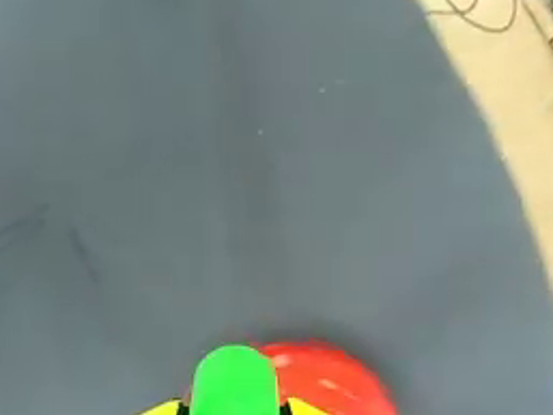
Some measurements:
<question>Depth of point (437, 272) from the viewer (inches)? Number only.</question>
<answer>13.7</answer>
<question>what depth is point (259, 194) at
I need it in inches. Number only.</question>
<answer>13.0</answer>
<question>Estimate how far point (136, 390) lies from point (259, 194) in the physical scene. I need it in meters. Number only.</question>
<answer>0.170</answer>
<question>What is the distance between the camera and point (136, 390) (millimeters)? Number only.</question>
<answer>303</answer>
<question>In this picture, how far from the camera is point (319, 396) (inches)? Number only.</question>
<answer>12.0</answer>
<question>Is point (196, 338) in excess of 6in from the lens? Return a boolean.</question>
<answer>true</answer>
